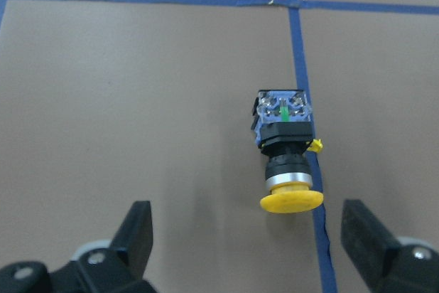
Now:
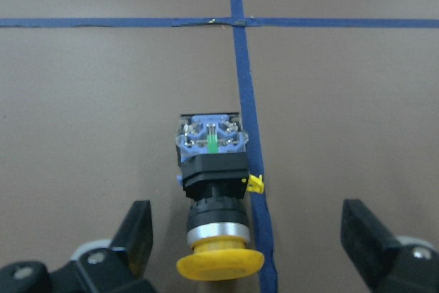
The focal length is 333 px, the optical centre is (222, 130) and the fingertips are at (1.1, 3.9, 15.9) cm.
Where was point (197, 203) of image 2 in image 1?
[275, 158]
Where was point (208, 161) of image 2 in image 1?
[283, 128]
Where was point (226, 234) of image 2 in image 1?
[296, 180]
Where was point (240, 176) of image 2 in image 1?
[306, 140]
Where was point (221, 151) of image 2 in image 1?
[292, 120]
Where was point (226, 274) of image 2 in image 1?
[295, 208]
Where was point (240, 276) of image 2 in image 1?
[306, 210]
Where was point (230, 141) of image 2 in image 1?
[297, 112]
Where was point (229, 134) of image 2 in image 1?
[296, 106]
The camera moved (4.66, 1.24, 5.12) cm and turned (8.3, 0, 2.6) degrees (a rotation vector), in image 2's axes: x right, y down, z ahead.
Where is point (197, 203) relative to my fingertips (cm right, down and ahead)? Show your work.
Match in image 1: (275, 158)
Lens distortion: small
Corrected for the turn = (275, 158) rotated by (-8.3, 0, -2.6) degrees = (279, 205)
Parallax in x = 279 - 197 = 82 px
Pixels from centre = 279 - 222 = 57 px
Depth = (focal length · move right - pixels from centre · move ahead) / parallax = (333 · 4.66 - 57 · 5.12) / 82 = (1551.78 - 291.84) / 82 = 1259.94 / 82 = 15.4 cm
Right of the camera = (x - centre x) · depth / focal length = (197 - 222) · 15.4 / 333 = -1.2 cm
Down from the camera = (y - centre y) · depth / focal length = (203 - 130) · 15.4 / 333 = 3.4 cm
From the fingertips = (right, down, depth) - fingertips = (-1.2, 3.4, 15.4) - (1.1, 3.9, 15.9) = (-2.3, -0.5, -0.5) cm
Between the fingers? maybe
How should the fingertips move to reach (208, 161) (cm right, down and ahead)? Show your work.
Match in image 1: (283, 128)
Lens distortion: small
Corrected for the turn = (283, 128) rotated by (-8.3, 0, -2.6) degrees = (285, 174)
Parallax in x = 285 - 208 = 77 px
Pixels from centre = 285 - 222 = 63 px
Depth = (focal length · move right - pixels from centre · move ahead) / parallax = (333 · 4.66 - 63 · 5.12) / 77 = (1551.78 - 322.56) / 77 = 1229.22 / 77 = 16.0 cm
Right of the camera = (x - centre x) · depth / focal length = (208 - 222) · 16.0 / 333 = -0.7 cm
Down from the camera = (y - centre y) · depth / focal length = (161 - 130) · 16.0 / 333 = 1.5 cm
From the fingertips = (right, down, depth) - fingertips = (-0.7, 1.5, 16.0) - (1.1, 3.9, 15.9) = (-1.8, -2.4, 0.1) cm
Between the fingers? no
